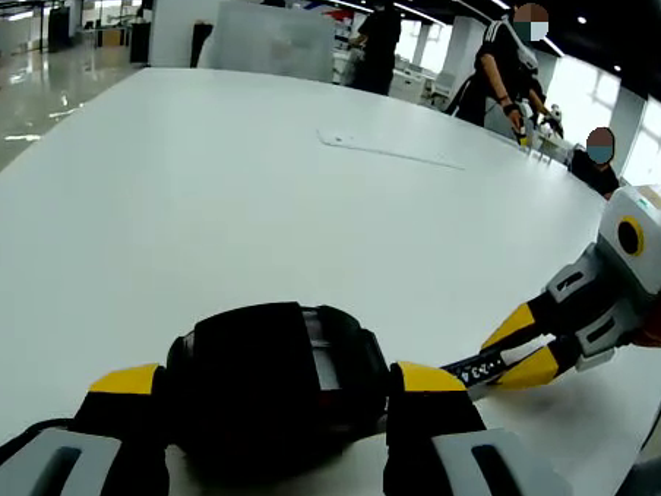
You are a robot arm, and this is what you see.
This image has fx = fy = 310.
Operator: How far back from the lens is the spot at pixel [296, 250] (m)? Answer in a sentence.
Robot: Measured from the camera, the spot at pixel [296, 250] is 0.250 m away.
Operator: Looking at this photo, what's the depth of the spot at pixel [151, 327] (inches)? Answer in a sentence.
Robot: The spot at pixel [151, 327] lies at roughly 6.2 in from the camera.
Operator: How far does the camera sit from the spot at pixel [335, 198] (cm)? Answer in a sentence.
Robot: Along the camera's viewing axis, the spot at pixel [335, 198] is 33.6 cm out.
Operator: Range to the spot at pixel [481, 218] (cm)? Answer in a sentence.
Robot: Seen from the camera, the spot at pixel [481, 218] lies at a depth of 40.7 cm.
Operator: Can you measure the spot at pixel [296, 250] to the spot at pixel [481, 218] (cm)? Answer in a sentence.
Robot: distance from the spot at pixel [296, 250] to the spot at pixel [481, 218] is roughly 29.5 cm
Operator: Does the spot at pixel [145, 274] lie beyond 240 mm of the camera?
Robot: no
